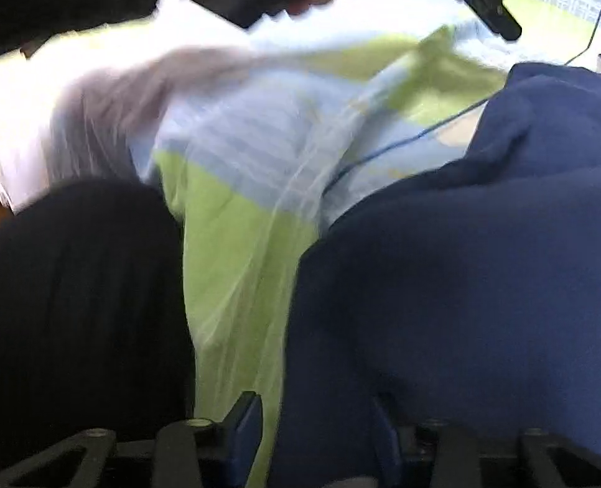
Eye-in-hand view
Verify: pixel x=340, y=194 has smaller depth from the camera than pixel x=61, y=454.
No

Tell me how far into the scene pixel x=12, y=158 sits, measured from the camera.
415 millimeters

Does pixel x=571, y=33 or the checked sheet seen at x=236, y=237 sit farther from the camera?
Pixel x=571, y=33

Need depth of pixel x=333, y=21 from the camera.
434 millimeters

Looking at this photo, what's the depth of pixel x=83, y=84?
339 millimeters

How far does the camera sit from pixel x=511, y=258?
164 millimeters

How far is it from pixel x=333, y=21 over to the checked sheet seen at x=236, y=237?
315 millimeters

